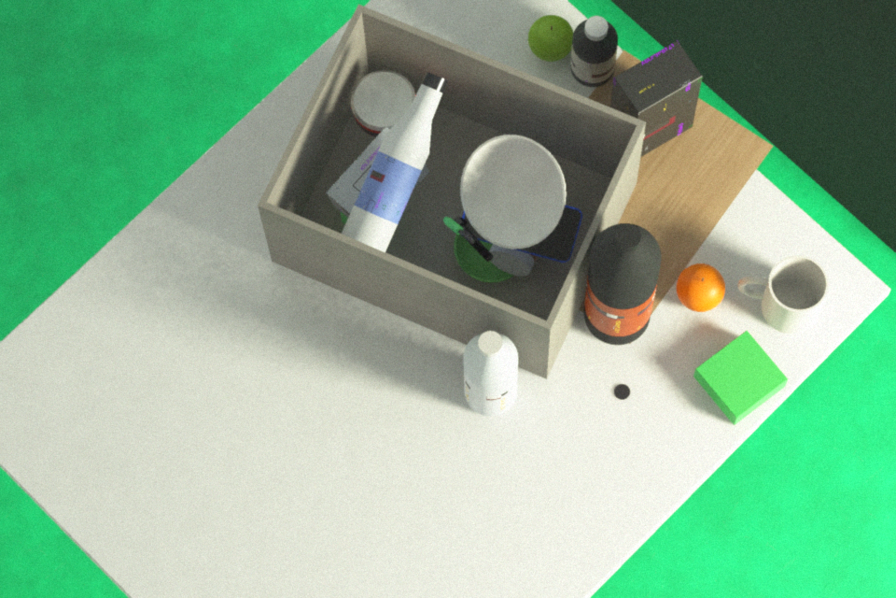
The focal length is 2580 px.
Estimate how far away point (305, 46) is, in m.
4.333
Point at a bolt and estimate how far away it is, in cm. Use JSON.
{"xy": [477, 243], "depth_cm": 329.4}
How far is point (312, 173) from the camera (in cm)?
341.8
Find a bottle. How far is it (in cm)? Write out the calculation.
Position in the image: (594, 51)
Edge pixels: (571, 49), (616, 53)
Span in the image = √((616 − 571)² + (53 − 49)²) = 45 px
True span ≈ 5.9 cm
Distance from the camera = focal length × true span ÷ span in the image = 2580 × 5.9 ÷ 45 = 338.3 cm
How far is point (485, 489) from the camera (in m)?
3.343
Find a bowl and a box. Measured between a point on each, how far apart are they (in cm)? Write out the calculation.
Bowl: at (512, 192), depth ≈ 331.3 cm
Box: at (659, 94), depth ≈ 331.6 cm
Gap in the image plane ≈ 22.6 cm
Depth gap = 331.6 − 331.3 = 0.3 cm
Straight-line distance = √(gap in the image plane² + depth gap²) = √(22.6² + 0.3²) = 22.6 cm
